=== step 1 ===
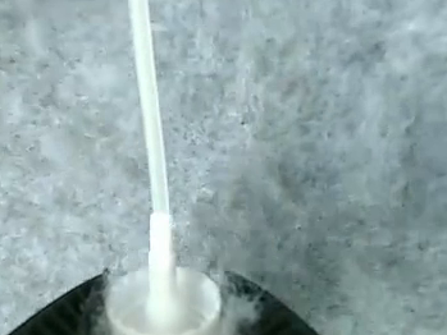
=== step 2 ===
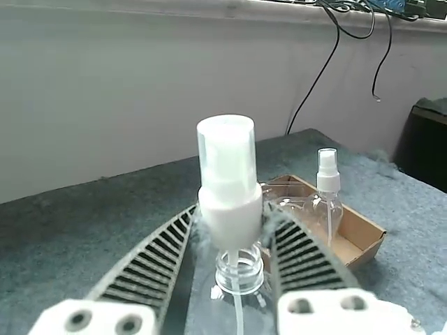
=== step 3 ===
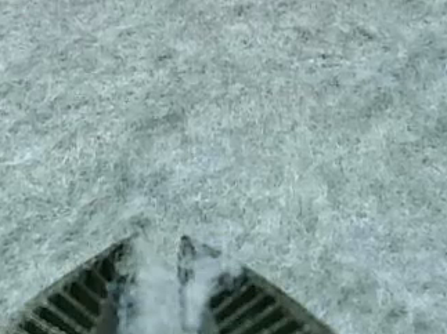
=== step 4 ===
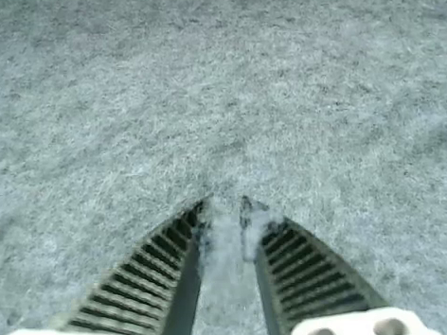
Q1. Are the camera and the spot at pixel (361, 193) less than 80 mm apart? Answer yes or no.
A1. no

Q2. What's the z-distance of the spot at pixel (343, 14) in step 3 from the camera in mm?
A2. 230 mm

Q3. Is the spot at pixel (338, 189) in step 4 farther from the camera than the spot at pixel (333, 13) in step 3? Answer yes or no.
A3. no

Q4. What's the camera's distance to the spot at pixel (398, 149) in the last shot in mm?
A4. 207 mm

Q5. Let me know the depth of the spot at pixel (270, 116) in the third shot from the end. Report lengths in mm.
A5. 669 mm

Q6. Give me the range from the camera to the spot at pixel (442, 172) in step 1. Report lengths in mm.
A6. 137 mm

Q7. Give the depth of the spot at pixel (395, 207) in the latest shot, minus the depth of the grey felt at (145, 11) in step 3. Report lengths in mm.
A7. -34 mm

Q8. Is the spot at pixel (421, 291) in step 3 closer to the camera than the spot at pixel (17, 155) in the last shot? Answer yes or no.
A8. yes

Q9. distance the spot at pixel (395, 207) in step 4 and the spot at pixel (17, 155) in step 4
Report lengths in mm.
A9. 180 mm

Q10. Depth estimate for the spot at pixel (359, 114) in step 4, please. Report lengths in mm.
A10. 217 mm

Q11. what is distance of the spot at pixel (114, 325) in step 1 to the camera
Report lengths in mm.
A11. 110 mm

